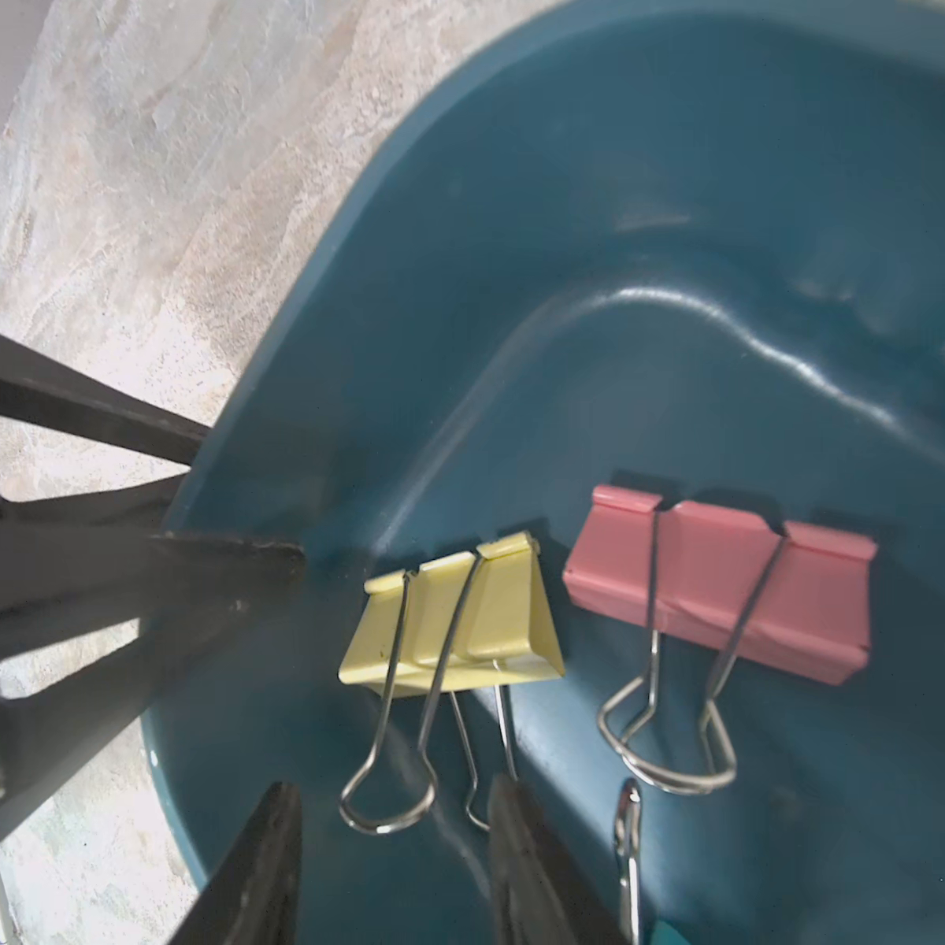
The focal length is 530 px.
How far in front of the tool tip does the pink clip near [807, 628] sit along the tool axis, ignoring sideways offset, in mm? A rough figure will do.
12 millimeters
pointing at the yellow clip near [503, 638]: required horizontal and vertical move
Use mm. A rough figure will do.
right by 23 millimeters and up by 10 millimeters
Left of the end effector or right of it, where's the pink clip near [807, 628]?
right
